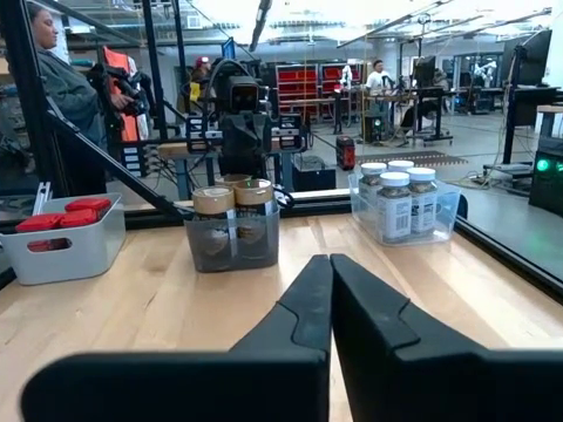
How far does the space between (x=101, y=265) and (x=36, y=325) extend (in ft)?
0.44

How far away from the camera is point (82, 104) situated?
2.06 meters

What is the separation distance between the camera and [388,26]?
4.64 metres

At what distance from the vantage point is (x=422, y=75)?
187.95 inches

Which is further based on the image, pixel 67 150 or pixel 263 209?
pixel 67 150

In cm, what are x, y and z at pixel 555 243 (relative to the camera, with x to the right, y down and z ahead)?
(190.2, 22.4, 259.7)

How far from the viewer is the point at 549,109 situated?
9.563 feet

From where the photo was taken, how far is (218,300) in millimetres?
480

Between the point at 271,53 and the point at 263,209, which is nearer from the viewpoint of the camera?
the point at 263,209

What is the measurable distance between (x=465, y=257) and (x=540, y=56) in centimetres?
388.5

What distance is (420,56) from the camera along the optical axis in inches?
187.14

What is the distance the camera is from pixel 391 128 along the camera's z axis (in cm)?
500.0

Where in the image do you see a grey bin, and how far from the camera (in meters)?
(43,253), 0.540 meters

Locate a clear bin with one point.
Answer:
[440, 217]

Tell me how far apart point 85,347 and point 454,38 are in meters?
5.45

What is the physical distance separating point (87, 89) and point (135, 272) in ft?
6.32

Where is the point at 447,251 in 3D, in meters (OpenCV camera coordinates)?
(0.251, 0.061, 0.572)

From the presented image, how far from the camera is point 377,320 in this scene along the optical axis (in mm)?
68

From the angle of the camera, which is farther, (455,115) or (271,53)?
(455,115)
